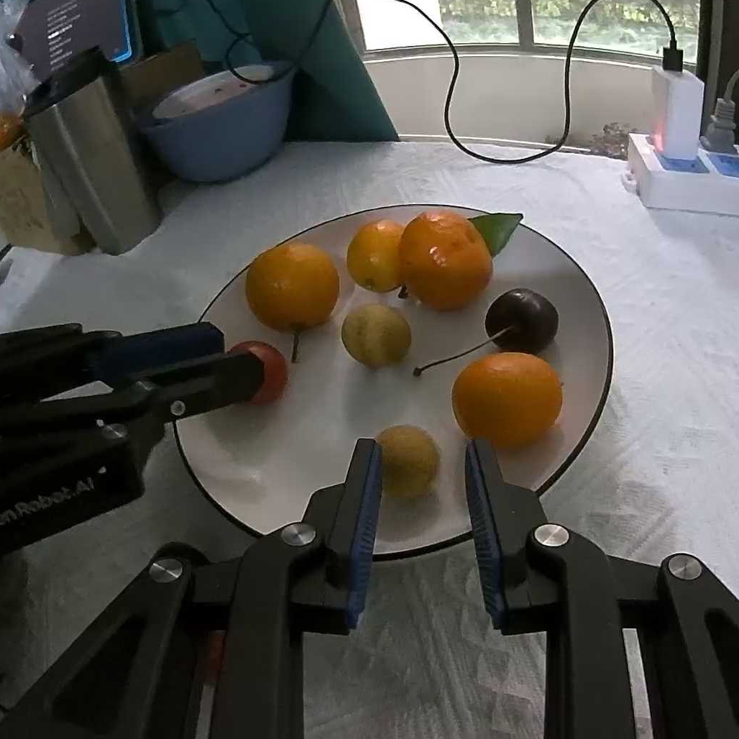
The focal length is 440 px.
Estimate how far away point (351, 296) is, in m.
0.219
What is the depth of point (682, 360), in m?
0.171
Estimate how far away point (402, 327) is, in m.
0.176
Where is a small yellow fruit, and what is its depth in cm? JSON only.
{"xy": [375, 334], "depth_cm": 17.4}
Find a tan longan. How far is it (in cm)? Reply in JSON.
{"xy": [407, 460], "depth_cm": 11.8}
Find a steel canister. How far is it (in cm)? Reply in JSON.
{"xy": [93, 153], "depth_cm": 24.4}
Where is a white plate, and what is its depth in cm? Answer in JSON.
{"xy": [580, 297], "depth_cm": 17.0}
